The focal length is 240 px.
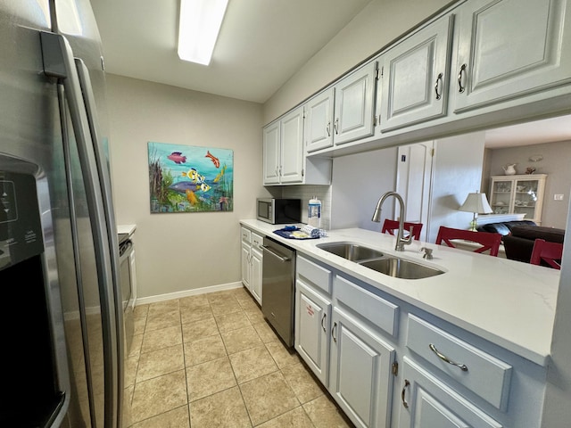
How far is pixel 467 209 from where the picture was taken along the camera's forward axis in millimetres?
3383

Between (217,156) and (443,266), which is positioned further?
(217,156)

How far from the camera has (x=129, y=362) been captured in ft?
6.15

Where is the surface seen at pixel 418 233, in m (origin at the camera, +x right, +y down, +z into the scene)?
(1.37, 0.20, 2.45)

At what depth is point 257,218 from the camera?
129 inches

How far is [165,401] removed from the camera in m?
1.55

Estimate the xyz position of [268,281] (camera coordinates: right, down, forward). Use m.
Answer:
(-0.16, 0.64, 2.25)

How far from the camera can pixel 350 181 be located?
98.8 inches

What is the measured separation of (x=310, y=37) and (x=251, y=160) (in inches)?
65.1

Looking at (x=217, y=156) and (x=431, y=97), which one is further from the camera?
(x=217, y=156)

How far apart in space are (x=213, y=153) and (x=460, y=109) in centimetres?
255

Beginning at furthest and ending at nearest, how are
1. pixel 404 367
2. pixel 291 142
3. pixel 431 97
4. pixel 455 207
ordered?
pixel 455 207, pixel 291 142, pixel 431 97, pixel 404 367

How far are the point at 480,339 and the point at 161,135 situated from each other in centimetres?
312

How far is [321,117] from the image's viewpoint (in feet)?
6.82

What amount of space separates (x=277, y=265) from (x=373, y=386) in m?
1.11

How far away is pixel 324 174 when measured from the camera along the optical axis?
7.87 ft

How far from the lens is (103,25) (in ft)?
5.82

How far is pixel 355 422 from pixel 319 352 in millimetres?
392

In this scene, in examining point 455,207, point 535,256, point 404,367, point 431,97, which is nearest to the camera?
point 404,367

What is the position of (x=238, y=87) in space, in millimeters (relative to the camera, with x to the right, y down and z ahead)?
(-545, -1470, 2781)

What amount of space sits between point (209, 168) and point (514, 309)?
291 cm

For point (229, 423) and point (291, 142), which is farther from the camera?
point (291, 142)

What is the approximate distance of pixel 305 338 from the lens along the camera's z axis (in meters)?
1.75
